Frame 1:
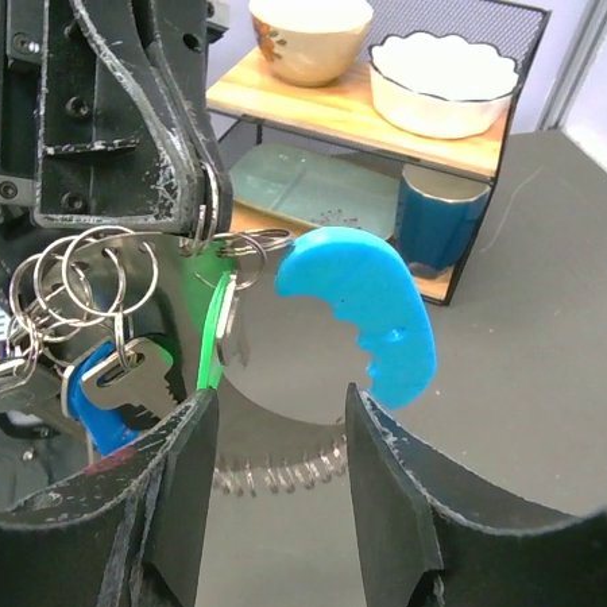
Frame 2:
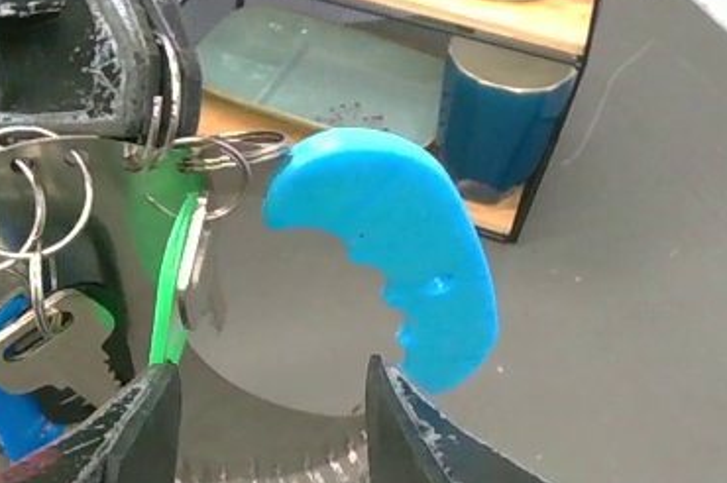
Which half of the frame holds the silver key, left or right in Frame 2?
left
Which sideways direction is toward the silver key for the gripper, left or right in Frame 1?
left
